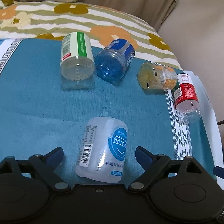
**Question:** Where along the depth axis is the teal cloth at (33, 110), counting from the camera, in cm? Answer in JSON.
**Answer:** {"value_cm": 18.3}

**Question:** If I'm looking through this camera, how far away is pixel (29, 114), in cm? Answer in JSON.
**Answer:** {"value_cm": 17.7}

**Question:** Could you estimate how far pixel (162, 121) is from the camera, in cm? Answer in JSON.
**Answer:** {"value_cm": 26.5}

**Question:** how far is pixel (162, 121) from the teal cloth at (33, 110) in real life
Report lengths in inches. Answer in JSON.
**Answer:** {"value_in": 9.9}

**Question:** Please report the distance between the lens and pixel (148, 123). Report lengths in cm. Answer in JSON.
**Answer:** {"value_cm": 25.0}

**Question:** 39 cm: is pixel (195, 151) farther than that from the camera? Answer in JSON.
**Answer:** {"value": false}

